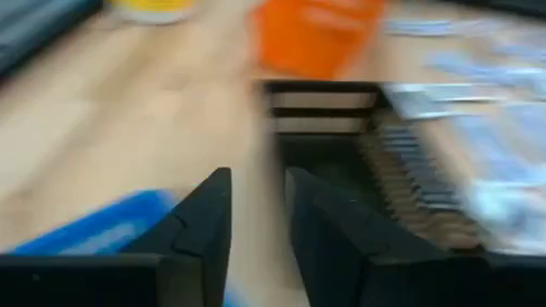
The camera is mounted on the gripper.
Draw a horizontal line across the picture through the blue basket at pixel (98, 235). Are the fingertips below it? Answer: no
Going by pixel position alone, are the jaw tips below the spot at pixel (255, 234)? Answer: no
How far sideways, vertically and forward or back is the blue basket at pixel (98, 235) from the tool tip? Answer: left by 2.9 in, down by 2.2 in and forward by 1.9 in
